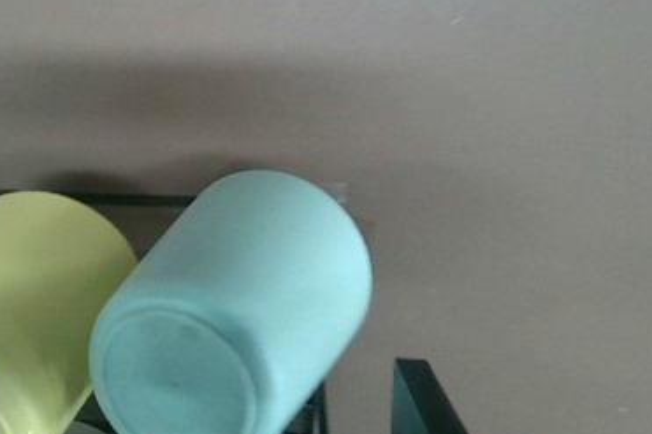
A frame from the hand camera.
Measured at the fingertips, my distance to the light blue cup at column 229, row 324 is 0.02 m.
